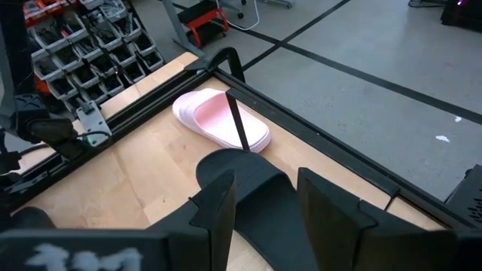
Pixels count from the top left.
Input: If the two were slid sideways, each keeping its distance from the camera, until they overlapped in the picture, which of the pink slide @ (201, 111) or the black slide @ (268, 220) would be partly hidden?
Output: The pink slide.
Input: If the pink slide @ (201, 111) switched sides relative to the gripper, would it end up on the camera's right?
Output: Yes.
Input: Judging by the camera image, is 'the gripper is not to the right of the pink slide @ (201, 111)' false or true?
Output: False.
